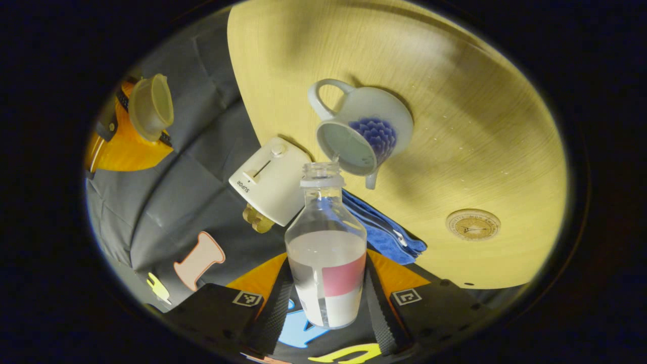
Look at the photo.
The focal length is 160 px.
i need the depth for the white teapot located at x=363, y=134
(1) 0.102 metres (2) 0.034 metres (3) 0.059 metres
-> 1
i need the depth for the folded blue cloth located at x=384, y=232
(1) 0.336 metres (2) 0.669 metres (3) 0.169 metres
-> 1
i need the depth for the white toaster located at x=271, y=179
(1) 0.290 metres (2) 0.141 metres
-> 1
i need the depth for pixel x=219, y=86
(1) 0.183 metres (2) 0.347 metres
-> 2
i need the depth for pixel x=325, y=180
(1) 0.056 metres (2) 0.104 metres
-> 2
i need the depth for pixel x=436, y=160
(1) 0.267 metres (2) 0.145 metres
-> 2
